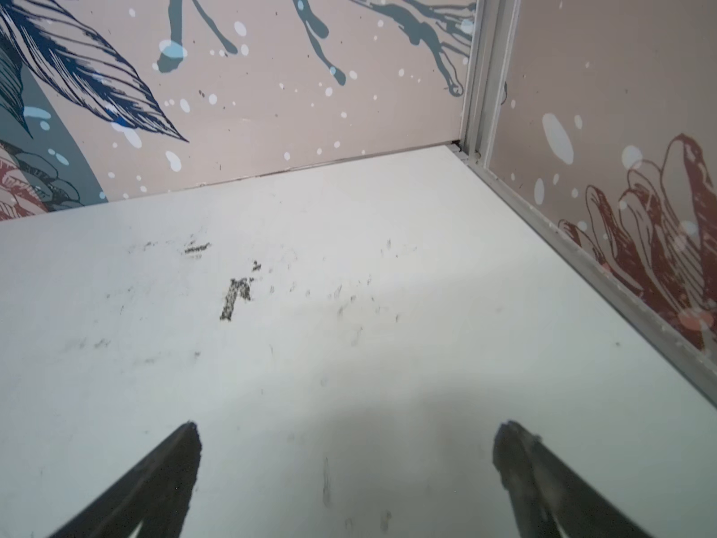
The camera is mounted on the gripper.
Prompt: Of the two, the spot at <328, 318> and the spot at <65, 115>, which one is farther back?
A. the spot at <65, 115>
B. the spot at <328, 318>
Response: A

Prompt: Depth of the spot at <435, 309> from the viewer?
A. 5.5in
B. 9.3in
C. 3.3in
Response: B

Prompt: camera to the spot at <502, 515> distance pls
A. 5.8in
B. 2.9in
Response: A

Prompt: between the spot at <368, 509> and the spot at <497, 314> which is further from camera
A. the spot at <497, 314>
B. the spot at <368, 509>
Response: A

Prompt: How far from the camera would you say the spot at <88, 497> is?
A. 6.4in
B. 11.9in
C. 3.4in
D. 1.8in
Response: A

